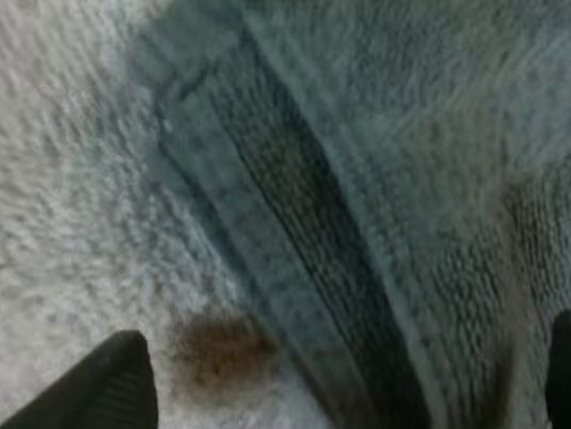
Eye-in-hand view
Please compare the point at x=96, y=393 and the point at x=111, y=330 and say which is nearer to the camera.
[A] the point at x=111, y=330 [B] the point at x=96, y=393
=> B
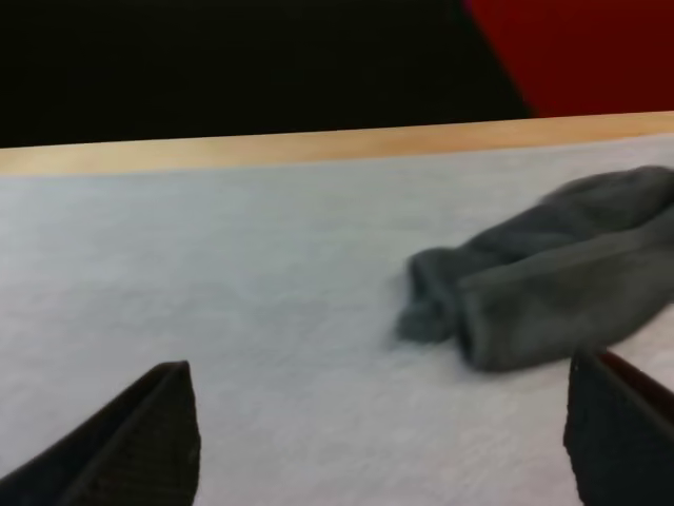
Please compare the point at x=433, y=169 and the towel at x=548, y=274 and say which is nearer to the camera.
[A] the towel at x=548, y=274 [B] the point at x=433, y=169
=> A
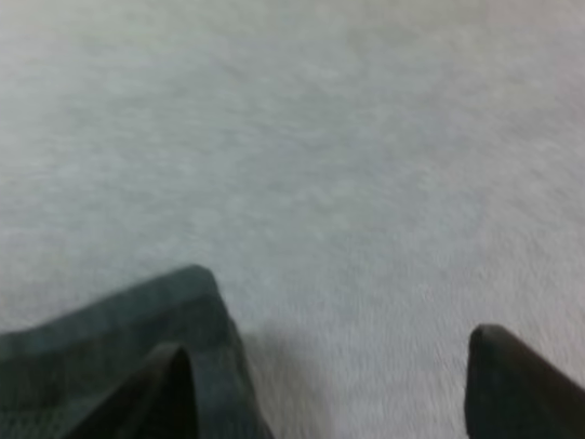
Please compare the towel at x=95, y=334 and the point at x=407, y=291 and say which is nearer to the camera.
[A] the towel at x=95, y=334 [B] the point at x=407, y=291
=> A
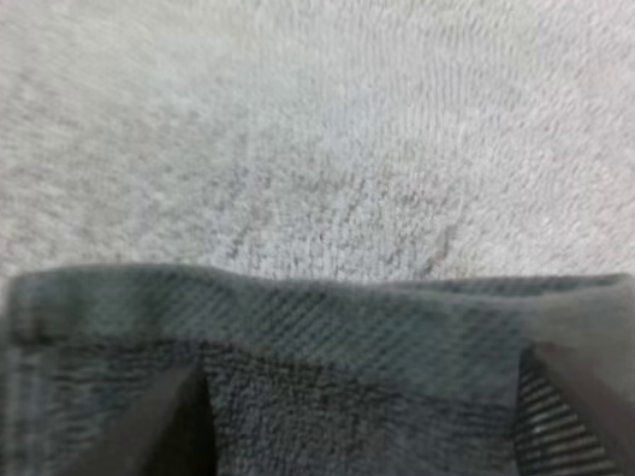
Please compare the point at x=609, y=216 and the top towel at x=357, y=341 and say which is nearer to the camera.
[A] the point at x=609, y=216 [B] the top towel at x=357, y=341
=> B
